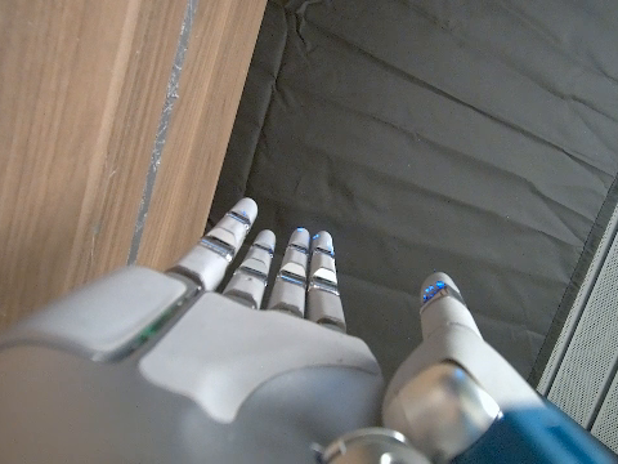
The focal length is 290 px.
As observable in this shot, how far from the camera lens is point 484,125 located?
56.1cm

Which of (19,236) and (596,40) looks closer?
(19,236)

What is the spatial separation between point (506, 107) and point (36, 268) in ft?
2.37

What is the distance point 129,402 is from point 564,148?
80.0 cm

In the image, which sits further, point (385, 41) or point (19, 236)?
point (385, 41)

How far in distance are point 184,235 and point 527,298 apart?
71.2 cm

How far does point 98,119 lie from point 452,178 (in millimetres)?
567

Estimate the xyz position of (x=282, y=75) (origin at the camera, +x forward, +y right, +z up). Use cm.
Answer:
(53.2, -4.5, 25.9)

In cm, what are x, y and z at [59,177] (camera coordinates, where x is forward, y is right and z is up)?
(18.7, -14.8, 3.0)

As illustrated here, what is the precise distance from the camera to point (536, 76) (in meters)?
0.56

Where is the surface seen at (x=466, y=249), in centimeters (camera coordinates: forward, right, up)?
(59.0, 33.9, -3.5)

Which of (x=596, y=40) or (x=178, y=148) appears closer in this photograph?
(x=178, y=148)

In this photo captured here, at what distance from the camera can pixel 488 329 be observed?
2.016 feet

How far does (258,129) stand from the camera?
54.0 centimetres

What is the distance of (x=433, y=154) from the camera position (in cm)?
56.2

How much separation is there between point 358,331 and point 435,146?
38.4cm

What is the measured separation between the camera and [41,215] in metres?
0.18

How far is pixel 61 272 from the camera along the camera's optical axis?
0.21 metres

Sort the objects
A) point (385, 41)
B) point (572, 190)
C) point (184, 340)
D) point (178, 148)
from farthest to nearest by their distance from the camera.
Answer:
1. point (572, 190)
2. point (385, 41)
3. point (178, 148)
4. point (184, 340)

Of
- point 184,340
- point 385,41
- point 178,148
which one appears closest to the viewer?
point 184,340

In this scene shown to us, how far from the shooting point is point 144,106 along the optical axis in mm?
251

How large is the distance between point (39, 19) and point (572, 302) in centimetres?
91.1

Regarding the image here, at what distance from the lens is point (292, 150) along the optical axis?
21.56 inches
